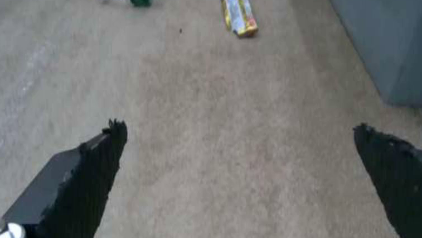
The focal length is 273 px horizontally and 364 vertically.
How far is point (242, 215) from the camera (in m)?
0.385
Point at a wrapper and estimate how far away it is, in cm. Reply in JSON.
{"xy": [238, 14], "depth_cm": 70.4}
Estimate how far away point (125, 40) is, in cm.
66.2
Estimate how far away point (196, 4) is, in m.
0.785
